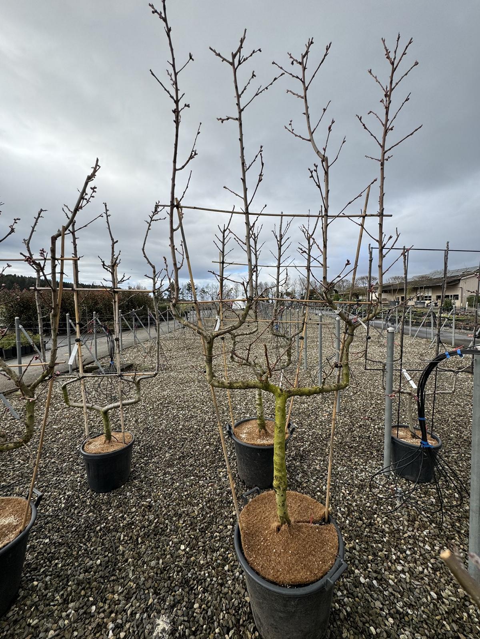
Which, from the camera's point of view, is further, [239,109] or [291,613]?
[239,109]

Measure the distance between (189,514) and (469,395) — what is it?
18.7 ft

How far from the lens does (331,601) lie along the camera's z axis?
1.68m

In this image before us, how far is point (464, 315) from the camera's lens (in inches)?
691

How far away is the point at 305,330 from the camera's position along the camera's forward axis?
394cm

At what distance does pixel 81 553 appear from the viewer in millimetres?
2309

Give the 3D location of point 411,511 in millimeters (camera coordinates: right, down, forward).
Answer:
(1612, 1808, 2646)

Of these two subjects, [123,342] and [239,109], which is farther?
[123,342]

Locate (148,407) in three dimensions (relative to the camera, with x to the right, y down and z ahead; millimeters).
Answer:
(-1705, 1646, 5227)

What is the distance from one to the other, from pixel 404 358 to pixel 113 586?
9255 millimetres

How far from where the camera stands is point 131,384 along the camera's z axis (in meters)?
6.33

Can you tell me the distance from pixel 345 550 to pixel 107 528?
2.07 m

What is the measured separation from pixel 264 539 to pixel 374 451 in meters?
2.37

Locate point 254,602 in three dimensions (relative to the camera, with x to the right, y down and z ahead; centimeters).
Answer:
(9, 173, 171)

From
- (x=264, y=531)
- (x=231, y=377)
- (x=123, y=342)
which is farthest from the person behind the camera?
(x=123, y=342)

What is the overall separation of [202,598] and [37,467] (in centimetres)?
145

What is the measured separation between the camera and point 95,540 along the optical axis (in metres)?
2.43

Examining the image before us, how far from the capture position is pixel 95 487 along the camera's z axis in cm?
296

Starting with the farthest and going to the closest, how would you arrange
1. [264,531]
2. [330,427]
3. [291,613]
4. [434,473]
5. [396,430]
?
1. [330,427]
2. [396,430]
3. [434,473]
4. [264,531]
5. [291,613]

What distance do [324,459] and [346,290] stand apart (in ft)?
6.88

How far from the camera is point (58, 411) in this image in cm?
503

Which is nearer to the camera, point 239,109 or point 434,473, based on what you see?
point 239,109

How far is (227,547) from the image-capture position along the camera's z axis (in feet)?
7.66
